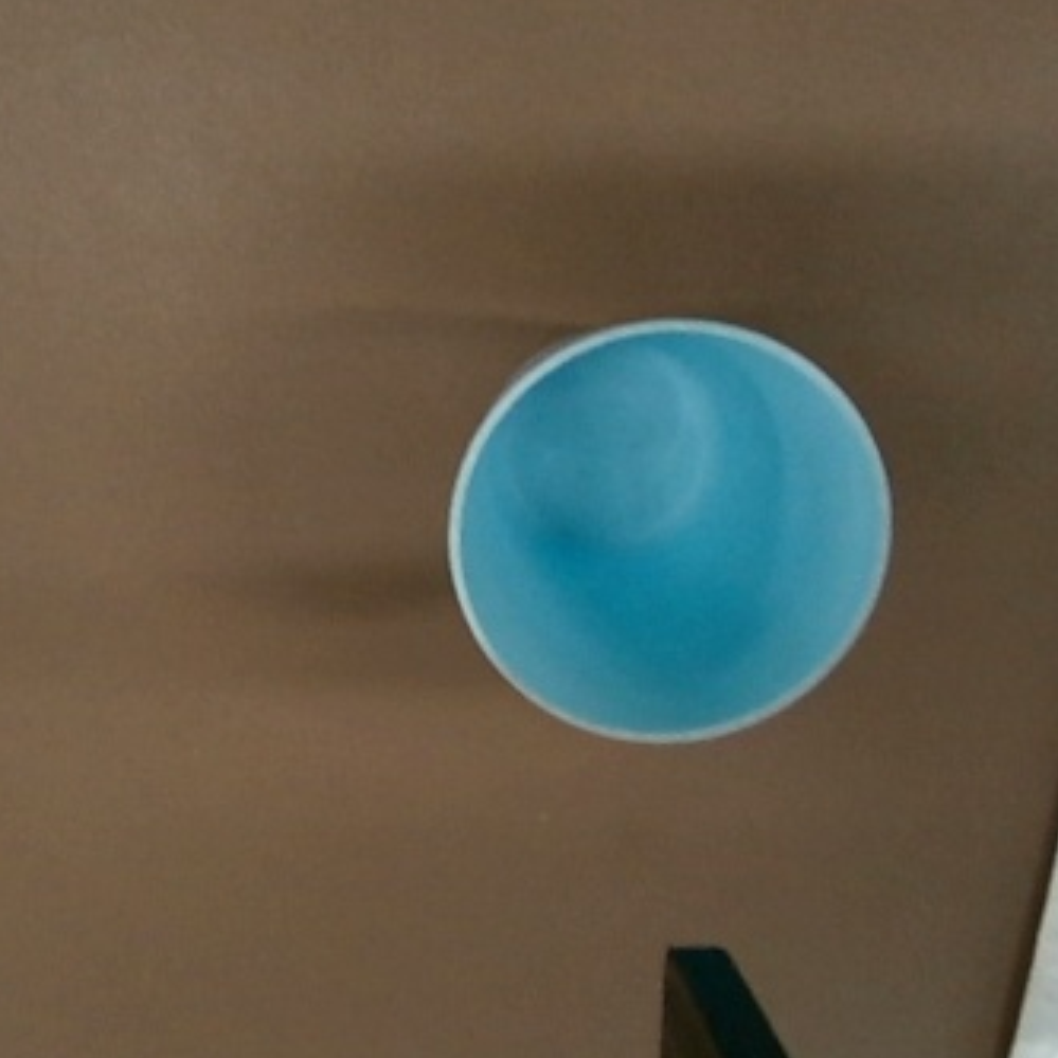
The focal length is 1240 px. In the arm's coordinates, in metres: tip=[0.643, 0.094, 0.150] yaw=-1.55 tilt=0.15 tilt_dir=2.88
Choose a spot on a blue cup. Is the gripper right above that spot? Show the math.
Blue cup: at (671, 525)
Spot straight below the gripper: (366, 643)
Offset right in the picture ≈ 0.075 m
Offset up in the picture ≈ 0.030 m
Picture right, in the arm's axes = (cos(yaw), sin(yaw)) = (cos(-1.55), sin(-1.55)) = (0.021, -1.000)
Picture up, in the arm's axes = (-sin(yaw), cos(yaw)) = (1.000, 0.021)
Move = offset right × picture right + offset up × picture up = 0.075 × (0.021, -1.000) + 0.030 × (1.000, 0.021) = (0.032, -0.074) m
Target = tip + move = (0.643, 0.094) + (0.032, -0.074) = (0.675, 0.020) m
Distance to move = √(0.032² + (-0.074)²) = 0.081 m
Lined up (within 0.02 m)? 0.081 ≥ 0.02, so no
